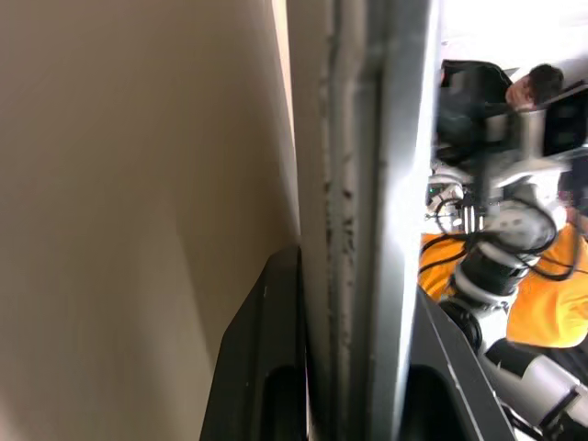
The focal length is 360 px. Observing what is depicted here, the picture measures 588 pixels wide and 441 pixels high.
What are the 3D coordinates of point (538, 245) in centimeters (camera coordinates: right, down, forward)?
(23.1, 2.5, 33.8)

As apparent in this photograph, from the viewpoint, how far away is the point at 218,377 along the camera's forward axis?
6.1 cm

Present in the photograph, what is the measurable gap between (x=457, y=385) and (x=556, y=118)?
0.234 m

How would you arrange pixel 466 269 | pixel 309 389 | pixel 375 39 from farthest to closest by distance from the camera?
pixel 466 269 → pixel 309 389 → pixel 375 39

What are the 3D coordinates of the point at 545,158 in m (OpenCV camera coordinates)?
(0.165, -0.040, 0.235)

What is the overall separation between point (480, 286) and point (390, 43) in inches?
15.90

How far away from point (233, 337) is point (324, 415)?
2.1 centimetres

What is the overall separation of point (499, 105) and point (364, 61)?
10.27 inches

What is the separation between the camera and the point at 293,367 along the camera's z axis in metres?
0.061

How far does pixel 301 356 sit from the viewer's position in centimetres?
6.2

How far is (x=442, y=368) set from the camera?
62 millimetres

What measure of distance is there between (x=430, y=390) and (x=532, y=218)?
326mm

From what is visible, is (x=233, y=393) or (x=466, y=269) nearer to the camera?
(x=233, y=393)

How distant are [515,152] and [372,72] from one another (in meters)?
0.248

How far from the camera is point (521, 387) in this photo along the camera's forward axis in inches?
14.40

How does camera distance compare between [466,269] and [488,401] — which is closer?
[488,401]

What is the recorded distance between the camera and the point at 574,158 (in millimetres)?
229

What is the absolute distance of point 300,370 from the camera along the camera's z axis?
0.201 feet

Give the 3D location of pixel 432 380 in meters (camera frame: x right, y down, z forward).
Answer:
(0.024, 0.028, 0.061)

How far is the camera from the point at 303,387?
6.2cm

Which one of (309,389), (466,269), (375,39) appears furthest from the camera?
(466,269)

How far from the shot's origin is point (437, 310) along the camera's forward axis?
0.072 meters
